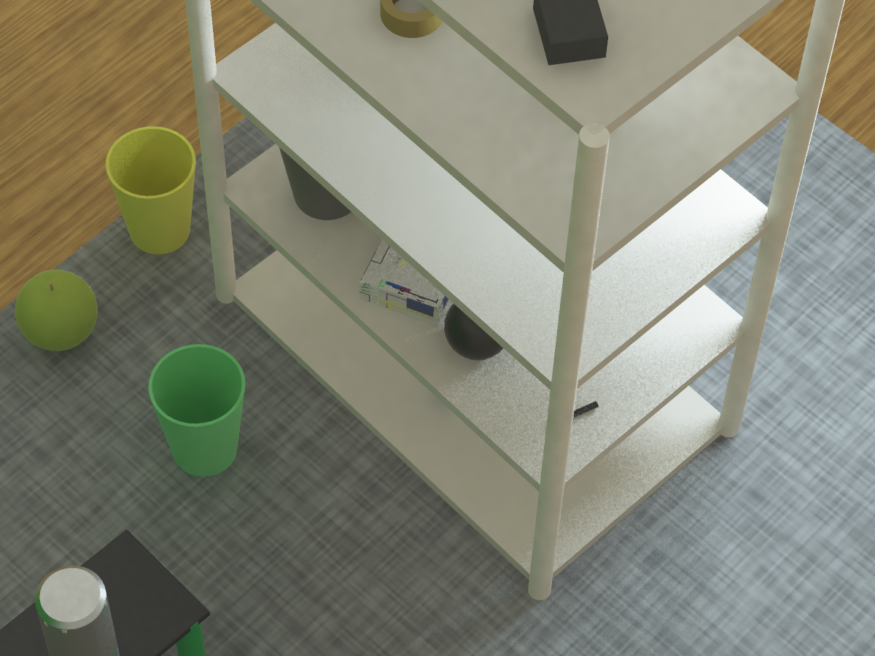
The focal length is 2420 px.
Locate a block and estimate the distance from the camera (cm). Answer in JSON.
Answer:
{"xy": [571, 30], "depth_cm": 159.3}

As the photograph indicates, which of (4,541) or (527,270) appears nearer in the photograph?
(527,270)

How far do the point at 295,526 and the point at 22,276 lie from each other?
0.976m

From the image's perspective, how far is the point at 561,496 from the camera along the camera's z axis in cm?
197.3

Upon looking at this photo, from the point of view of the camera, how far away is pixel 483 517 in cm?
215.6

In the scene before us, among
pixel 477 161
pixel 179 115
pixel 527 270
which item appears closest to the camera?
pixel 477 161

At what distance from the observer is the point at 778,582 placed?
2140 mm

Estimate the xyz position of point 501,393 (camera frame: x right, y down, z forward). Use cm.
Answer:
(5.4, 5.6, 203.6)

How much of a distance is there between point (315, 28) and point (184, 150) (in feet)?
1.517

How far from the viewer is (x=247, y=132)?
2398 millimetres

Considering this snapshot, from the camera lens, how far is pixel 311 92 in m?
2.000

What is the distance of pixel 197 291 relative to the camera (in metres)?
2.294

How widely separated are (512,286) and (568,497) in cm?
33.1

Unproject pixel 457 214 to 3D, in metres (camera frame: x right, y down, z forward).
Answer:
(0.016, -0.091, 1.936)

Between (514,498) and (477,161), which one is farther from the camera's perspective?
(514,498)

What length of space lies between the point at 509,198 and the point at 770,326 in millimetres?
607

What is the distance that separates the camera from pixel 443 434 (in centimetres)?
220.1

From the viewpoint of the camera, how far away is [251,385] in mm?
2239
